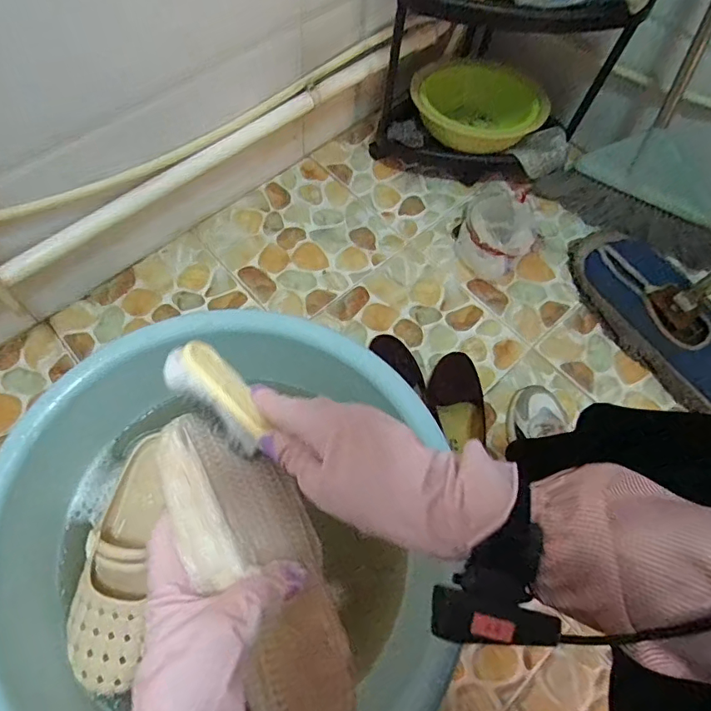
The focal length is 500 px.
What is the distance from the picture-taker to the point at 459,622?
12.08 inches

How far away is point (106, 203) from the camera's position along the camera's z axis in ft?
2.676

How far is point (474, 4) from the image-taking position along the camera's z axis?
71.7 centimetres

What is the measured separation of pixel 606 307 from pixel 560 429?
0.283m

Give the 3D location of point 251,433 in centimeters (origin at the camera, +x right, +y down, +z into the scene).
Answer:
(-7.7, 5.7, 37.0)

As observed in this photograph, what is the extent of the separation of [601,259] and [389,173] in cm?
43.1

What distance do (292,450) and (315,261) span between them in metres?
0.629

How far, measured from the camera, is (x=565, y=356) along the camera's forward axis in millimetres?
874

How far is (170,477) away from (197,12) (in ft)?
2.374

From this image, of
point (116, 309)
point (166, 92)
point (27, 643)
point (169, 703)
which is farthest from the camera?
point (116, 309)

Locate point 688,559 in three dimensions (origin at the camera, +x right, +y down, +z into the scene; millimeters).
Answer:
(170, 104, 269)

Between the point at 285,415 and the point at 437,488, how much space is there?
4.61 inches

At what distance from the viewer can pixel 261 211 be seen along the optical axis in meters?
0.960

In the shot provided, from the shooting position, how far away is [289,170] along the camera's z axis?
100.3cm

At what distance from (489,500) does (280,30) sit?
78.0 centimetres

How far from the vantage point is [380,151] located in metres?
1.025

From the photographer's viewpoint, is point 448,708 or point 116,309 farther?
point 116,309

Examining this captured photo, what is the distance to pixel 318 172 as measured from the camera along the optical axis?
3.314ft

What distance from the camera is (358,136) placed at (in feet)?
3.400

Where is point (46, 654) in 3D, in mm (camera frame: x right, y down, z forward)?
(-281, 271, 450)

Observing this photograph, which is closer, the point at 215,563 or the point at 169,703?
the point at 169,703

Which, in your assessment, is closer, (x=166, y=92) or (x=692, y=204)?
(x=166, y=92)

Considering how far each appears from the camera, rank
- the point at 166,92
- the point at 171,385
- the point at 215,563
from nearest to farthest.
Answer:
the point at 215,563
the point at 171,385
the point at 166,92
